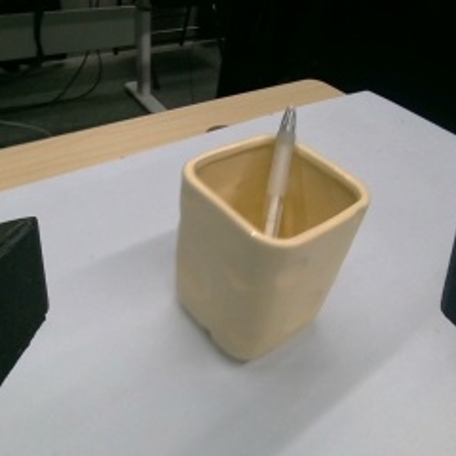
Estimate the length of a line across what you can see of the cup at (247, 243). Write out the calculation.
True span ≈ 13.1 cm
Edge pixels: (181, 305), (333, 164)
Apparent span = √((333 - 181)² + (305 - 164)²) = 207 px
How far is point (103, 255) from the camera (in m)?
0.315
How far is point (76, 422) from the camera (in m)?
0.224
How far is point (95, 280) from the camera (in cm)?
29.7
